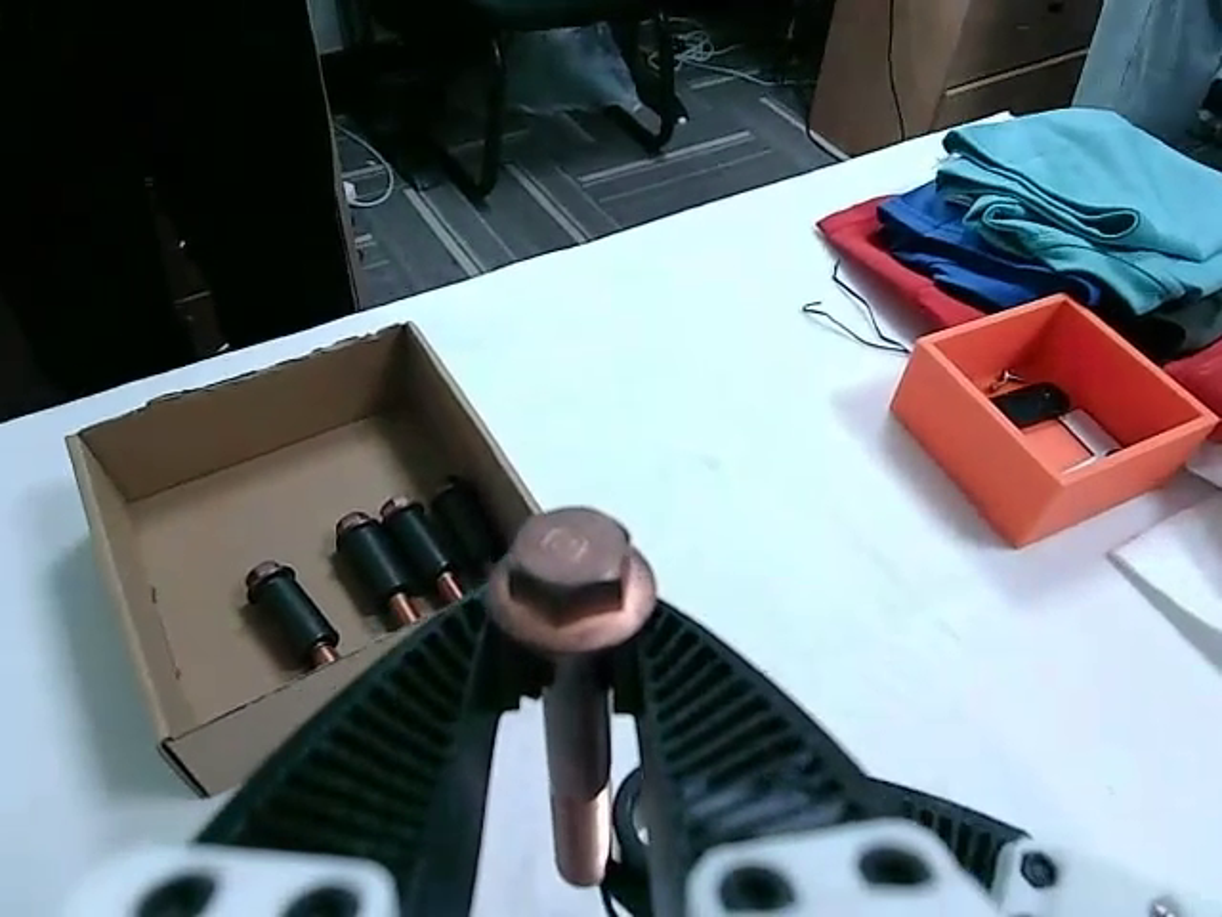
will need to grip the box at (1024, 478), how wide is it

11.3 centimetres.

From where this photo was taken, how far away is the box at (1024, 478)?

38.9 centimetres.

